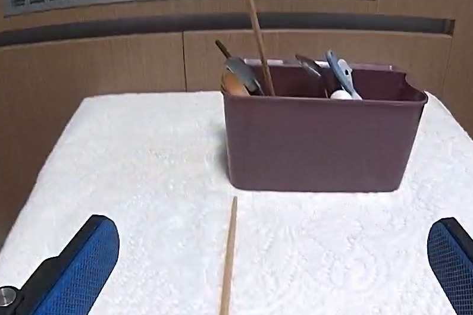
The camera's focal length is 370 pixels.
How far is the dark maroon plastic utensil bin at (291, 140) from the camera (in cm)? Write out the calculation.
Actual span ≈ 17.6 cm
Edge pixels: (225, 125), (417, 129)
Apparent span = √((417 - 225)² + (129 - 125)²) = 192 px
Depth = focal length · actual span / apparent span = 370 · 17.6 / 192 = 33.9 cm
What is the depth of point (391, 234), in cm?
30.6
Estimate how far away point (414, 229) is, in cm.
31.0
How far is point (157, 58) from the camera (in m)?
0.530
